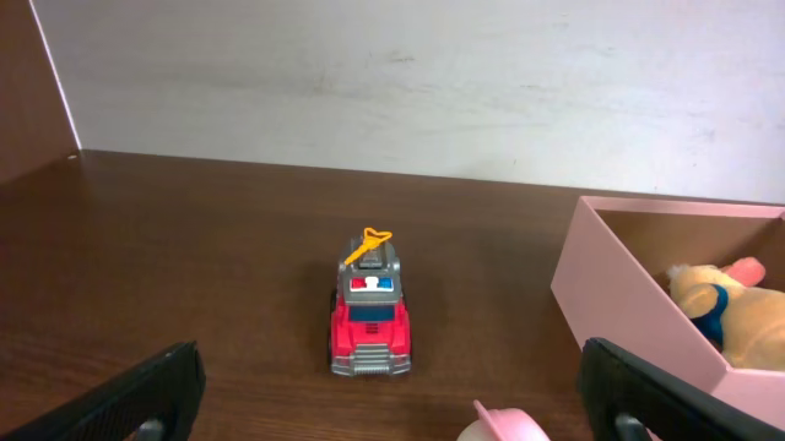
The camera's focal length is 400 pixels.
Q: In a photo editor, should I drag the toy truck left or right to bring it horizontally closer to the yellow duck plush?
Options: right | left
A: right
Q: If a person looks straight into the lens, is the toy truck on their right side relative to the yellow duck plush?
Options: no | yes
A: yes
